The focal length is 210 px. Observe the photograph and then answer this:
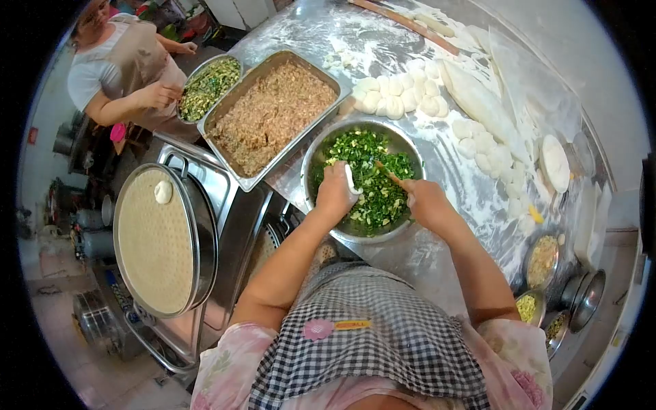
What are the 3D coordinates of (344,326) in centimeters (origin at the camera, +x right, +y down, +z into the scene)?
(1.0, 13.8, 21.2)

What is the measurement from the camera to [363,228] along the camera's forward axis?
455 mm

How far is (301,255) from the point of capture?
324 mm

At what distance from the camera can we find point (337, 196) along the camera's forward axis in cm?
38.7

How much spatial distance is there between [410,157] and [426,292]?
0.34m

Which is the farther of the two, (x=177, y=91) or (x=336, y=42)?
(x=336, y=42)

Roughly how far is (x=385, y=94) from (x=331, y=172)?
26.4 centimetres

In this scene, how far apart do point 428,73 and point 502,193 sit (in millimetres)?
410

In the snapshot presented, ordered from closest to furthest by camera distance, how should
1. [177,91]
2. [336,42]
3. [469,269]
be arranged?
[469,269] < [177,91] < [336,42]

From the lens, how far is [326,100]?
443 mm

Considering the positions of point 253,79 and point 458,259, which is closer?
point 458,259

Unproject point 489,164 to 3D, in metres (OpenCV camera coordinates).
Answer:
(0.428, -0.117, 0.463)

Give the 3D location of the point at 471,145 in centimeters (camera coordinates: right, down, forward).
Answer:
(36.4, -16.4, 46.2)

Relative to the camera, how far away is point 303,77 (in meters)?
0.47

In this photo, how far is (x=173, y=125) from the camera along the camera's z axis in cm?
66.3

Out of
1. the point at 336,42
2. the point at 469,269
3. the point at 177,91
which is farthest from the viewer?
the point at 336,42

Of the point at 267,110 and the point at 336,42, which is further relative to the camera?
the point at 336,42

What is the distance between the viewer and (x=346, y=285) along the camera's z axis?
1.164 ft

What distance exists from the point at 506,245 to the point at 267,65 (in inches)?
33.36

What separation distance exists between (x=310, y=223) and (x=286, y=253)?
0.218ft

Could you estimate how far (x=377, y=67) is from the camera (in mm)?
506

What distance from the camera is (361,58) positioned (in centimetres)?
50.8

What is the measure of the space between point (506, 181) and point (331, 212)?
20.49 inches
